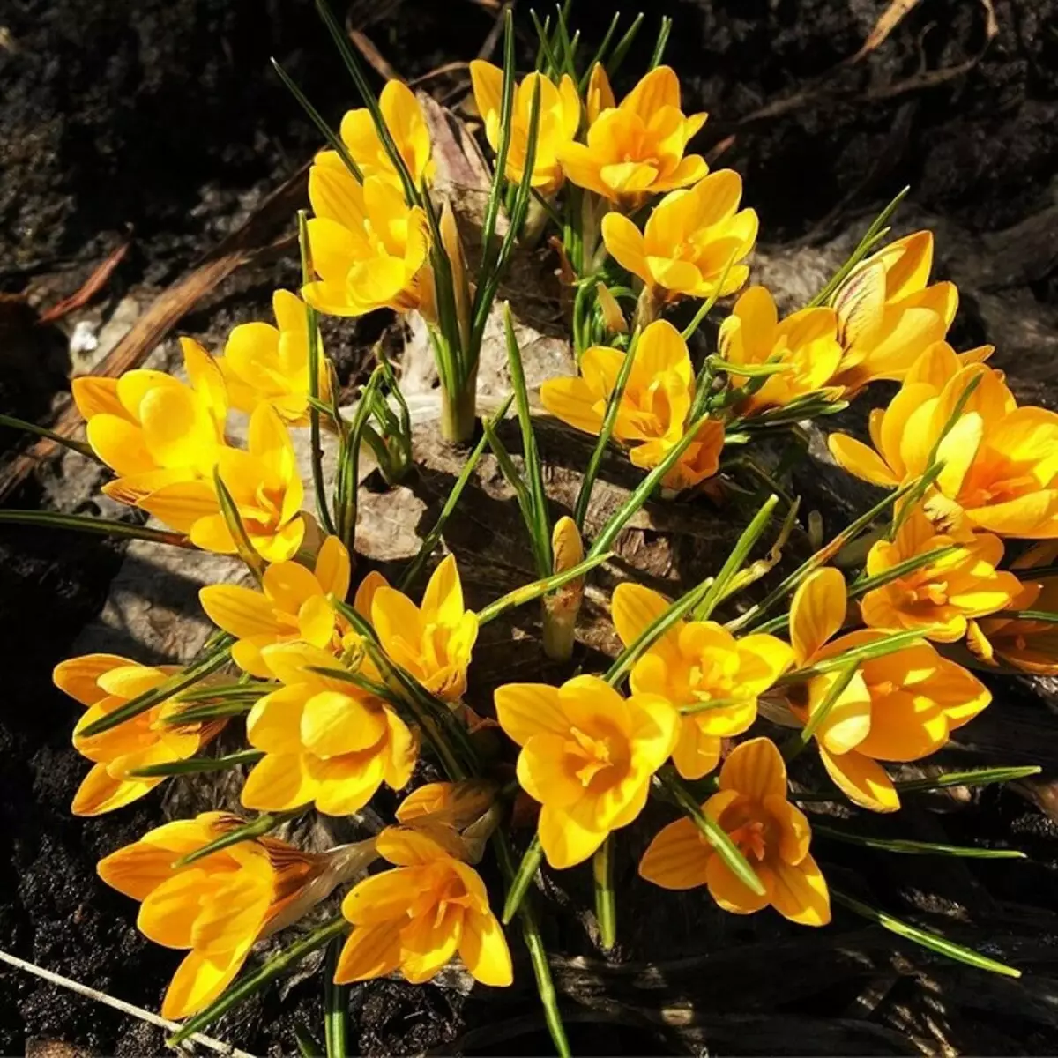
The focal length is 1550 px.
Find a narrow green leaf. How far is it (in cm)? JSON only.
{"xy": [313, 384], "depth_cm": 34.7}
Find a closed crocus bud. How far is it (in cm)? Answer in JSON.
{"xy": [565, 593], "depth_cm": 34.8}
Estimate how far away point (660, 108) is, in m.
0.379
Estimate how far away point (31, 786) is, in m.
0.409
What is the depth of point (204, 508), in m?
0.334
